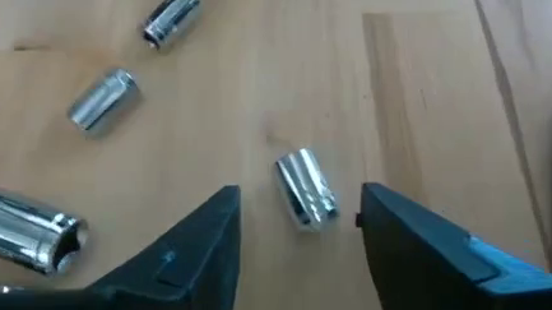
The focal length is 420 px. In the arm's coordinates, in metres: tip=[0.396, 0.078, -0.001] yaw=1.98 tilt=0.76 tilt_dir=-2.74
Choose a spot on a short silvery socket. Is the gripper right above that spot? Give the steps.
Short silvery socket: pixel (305, 189)
Going straight down, the gripper lands at: (313, 209)
Error right in the image: about -0.002 m
Error up in the image: about 0.005 m
Image right, in the arm's axes = (cos(yaw), sin(yaw)) = (cos(1.98), sin(1.98)) = (-0.398, 0.917)
Image up, in the arm's axes = (-sin(yaw), cos(yaw)) = (-0.917, -0.398)
Move = error right * image right + error up * image up = -0.002 * (-0.398, 0.917) + 0.005 * (-0.917, -0.398) = (-0.004, -0.004) m
New position = tip + move = (0.396, 0.078) + (-0.004, -0.004) = (0.392, 0.074) m
Length of the move = sqrt((-0.004)^2 + (-0.004)^2) = 0.006 m
Lined up (within 0.02 m)? 0.006 < 0.02, so yes
